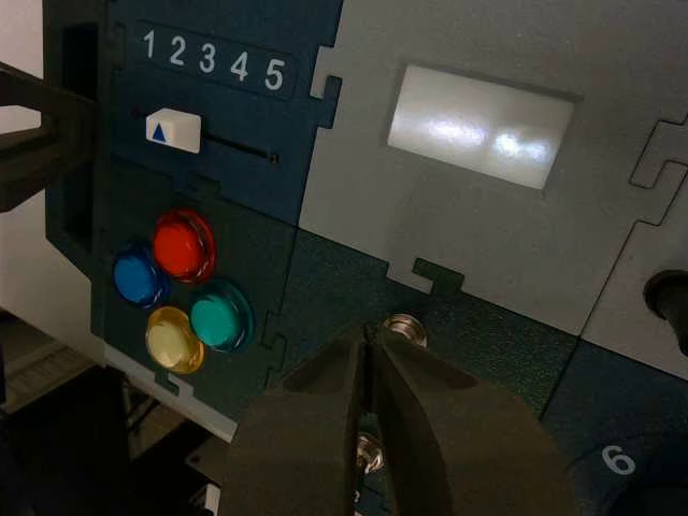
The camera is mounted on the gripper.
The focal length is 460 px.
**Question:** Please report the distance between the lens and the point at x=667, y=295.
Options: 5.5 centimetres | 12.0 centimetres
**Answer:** 12.0 centimetres

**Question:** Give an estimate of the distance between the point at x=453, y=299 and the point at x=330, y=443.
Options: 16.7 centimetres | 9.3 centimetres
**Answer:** 9.3 centimetres

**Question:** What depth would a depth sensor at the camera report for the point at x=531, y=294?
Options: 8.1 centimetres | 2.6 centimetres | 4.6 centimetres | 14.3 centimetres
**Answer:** 14.3 centimetres

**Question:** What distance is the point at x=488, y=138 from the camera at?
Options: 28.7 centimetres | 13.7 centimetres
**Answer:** 13.7 centimetres

